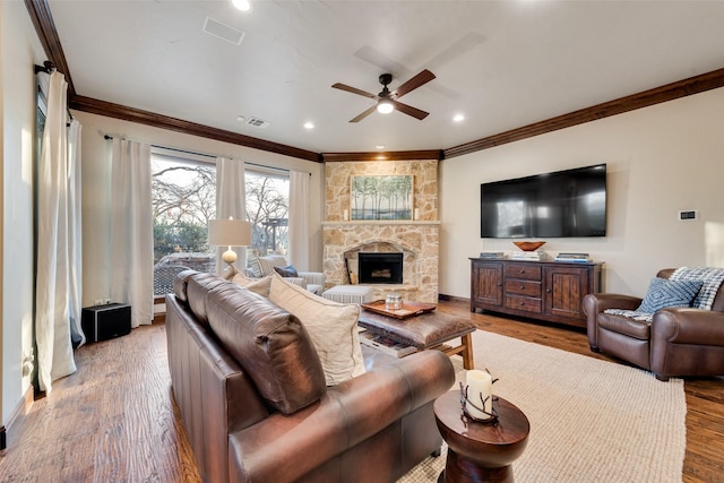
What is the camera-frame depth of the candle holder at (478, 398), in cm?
108.9
